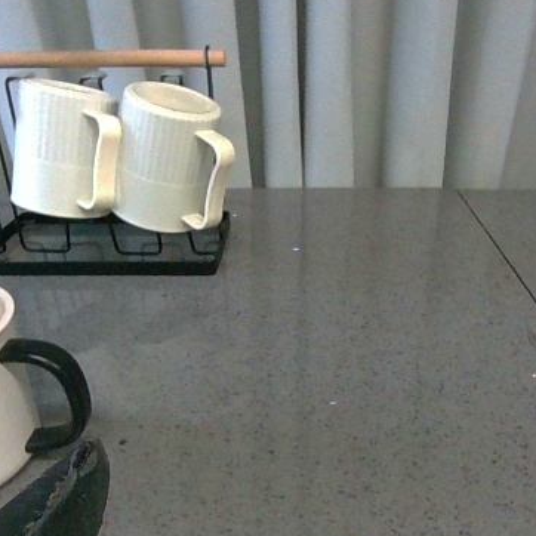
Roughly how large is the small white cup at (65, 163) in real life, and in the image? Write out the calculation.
Actual size: about 10.3 cm
Edges: (62, 216), (70, 83)
Apparent size = sqrt((70 - 62)^2 + (216 - 83)^2) = 133 px
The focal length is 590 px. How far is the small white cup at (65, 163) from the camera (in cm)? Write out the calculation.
Depth = focal length * actual size / apparent size = 590 * 10.3 / 133 = 45.7 cm
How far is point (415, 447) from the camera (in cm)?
32.8
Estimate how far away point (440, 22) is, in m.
0.64
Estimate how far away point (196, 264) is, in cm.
52.5
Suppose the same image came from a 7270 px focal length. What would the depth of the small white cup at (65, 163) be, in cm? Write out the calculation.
Depth = focal length * actual size / apparent size = 7270 * 10.3 / 133 = 563.0 cm
